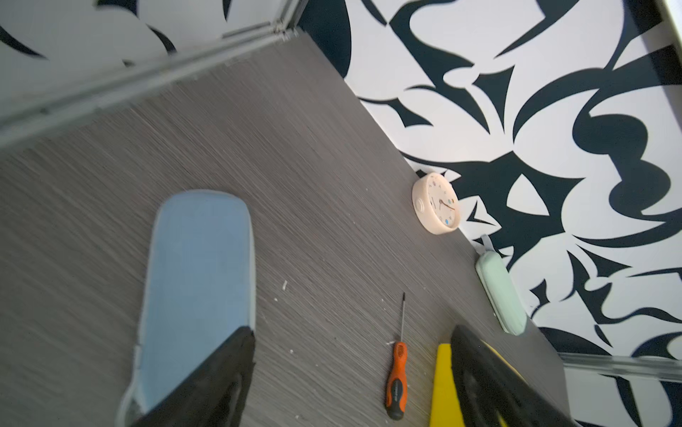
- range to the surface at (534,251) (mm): 573
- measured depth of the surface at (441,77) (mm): 452
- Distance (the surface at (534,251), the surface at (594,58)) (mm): 384
